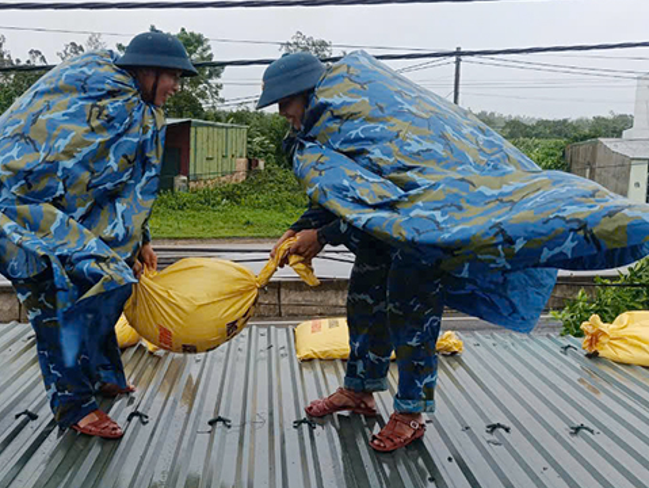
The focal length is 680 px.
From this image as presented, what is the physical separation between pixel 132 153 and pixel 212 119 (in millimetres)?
22698

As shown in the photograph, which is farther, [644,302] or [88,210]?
[644,302]

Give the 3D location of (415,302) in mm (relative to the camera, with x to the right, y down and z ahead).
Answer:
(343, 225, 2653)

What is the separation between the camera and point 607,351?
13.2 ft

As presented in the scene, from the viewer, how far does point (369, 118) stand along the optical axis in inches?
97.7

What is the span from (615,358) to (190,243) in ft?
35.2

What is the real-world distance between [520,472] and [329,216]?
48.3 inches

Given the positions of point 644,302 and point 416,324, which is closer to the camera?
point 416,324

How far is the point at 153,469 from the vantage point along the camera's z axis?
97.1 inches

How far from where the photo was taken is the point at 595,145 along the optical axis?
2230 centimetres

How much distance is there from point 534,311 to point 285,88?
1.31 metres

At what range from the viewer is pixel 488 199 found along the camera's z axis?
2317mm

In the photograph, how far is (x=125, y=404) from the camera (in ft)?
10.1

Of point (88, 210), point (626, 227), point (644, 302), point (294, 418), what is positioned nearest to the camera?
point (626, 227)

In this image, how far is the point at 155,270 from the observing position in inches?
116

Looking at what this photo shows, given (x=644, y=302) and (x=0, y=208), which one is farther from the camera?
(x=644, y=302)

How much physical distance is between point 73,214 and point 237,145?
65.0ft

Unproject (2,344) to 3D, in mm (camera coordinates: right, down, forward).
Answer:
(-1907, 598, 3847)

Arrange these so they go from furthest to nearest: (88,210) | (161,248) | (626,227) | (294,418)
(161,248), (294,418), (88,210), (626,227)

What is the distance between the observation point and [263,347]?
13.1 feet

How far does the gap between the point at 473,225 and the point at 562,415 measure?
4.57ft

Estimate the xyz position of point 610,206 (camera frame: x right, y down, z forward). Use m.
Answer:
(0.87, -0.12, 2.17)

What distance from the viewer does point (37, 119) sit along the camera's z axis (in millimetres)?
2443
